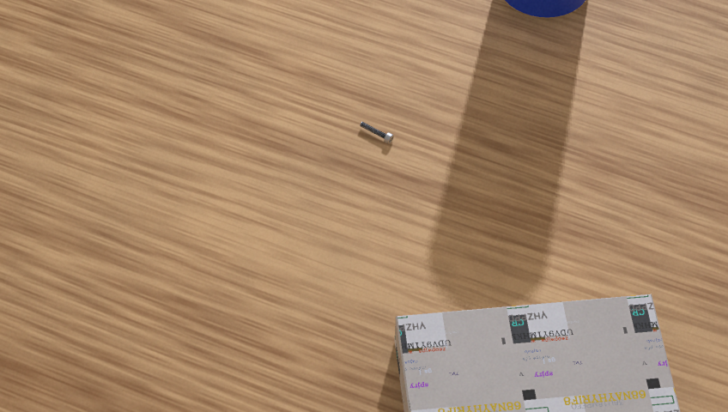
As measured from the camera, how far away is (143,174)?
0.868m

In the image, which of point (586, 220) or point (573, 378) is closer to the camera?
point (573, 378)

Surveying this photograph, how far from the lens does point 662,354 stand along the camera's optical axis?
0.780 metres

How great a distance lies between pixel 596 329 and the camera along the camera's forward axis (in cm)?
78.7

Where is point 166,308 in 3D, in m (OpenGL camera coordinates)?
(-0.098, -0.051, -0.821)

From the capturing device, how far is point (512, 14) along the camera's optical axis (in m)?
0.936

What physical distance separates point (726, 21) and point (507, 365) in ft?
0.903

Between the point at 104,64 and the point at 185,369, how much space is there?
0.200m

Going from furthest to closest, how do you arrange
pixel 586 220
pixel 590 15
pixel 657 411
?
pixel 590 15 → pixel 586 220 → pixel 657 411

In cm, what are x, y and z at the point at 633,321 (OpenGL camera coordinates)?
(12.8, -5.5, -79.0)

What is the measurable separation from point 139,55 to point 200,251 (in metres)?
0.137

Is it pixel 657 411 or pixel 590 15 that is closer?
pixel 657 411

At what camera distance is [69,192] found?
2.825 ft

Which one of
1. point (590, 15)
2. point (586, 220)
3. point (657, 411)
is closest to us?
point (657, 411)

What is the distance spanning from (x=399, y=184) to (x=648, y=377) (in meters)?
0.173

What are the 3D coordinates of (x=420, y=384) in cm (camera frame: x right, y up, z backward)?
(2.6, -8.2, -76.9)

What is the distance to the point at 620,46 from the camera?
0.922m

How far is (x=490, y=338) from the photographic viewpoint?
0.784 meters

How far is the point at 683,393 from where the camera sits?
0.795 m

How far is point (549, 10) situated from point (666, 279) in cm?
17.8

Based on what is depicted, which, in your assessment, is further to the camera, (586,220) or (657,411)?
(586,220)

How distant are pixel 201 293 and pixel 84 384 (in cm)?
7.4

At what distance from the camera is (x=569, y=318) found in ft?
2.594
